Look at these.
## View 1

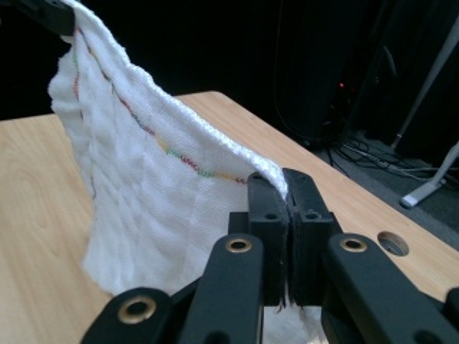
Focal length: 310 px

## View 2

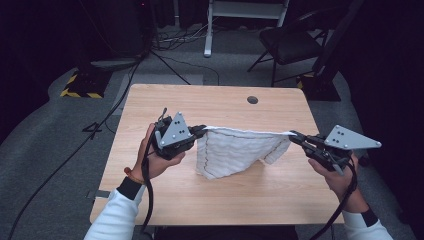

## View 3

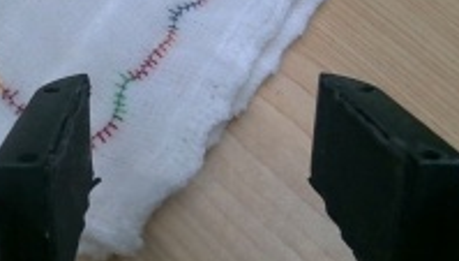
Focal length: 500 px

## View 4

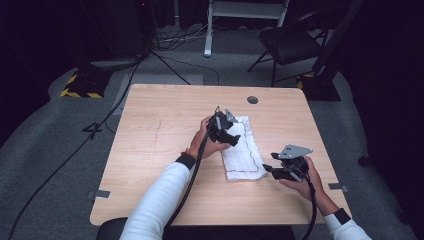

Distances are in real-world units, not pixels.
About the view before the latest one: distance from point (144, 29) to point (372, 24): 0.09 metres
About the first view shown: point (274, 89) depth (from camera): 1.72 metres
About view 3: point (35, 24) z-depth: 0.16 metres
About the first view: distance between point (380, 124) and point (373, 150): 0.26 metres
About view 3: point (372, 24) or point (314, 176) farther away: point (372, 24)
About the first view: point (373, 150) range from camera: 2.08 metres
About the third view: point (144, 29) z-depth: 0.17 metres
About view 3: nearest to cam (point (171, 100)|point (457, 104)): point (171, 100)
